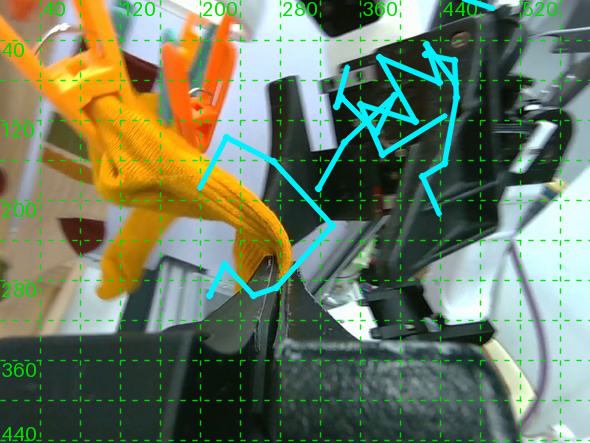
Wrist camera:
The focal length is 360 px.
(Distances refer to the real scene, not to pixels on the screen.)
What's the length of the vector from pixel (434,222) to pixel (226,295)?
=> 607 millimeters
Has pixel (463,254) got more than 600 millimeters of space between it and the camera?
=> no
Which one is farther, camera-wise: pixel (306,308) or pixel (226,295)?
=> pixel (226,295)
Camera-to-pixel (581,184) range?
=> 2055 millimeters
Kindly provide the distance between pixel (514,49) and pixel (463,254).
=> 195 millimeters
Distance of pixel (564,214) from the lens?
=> 2078 millimeters
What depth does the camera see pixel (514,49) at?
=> 222 millimeters
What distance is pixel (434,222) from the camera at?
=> 162 millimeters
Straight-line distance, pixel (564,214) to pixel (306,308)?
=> 2534 millimeters
